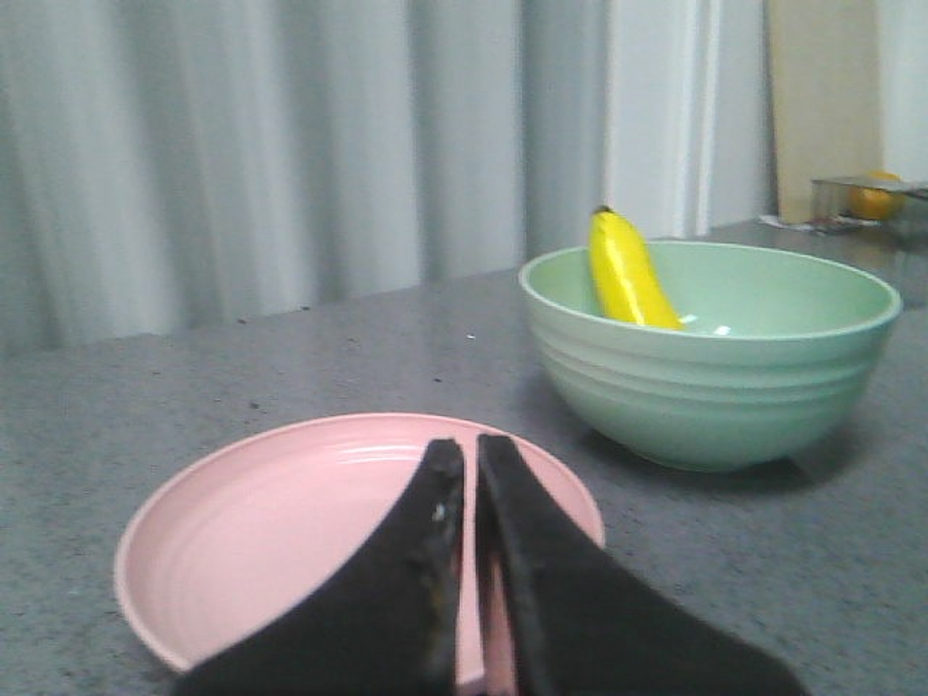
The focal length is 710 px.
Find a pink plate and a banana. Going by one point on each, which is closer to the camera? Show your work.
Pink plate: pixel (255, 522), depth ≈ 34.3 cm
Banana: pixel (627, 283), depth ≈ 44.7 cm
Compare the depths: 34.3 < 44.7
Closer to the camera: pink plate
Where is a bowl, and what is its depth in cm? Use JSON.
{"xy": [769, 366], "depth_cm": 31.7}
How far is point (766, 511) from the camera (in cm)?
35.7
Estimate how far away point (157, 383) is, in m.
0.52
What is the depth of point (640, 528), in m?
0.34
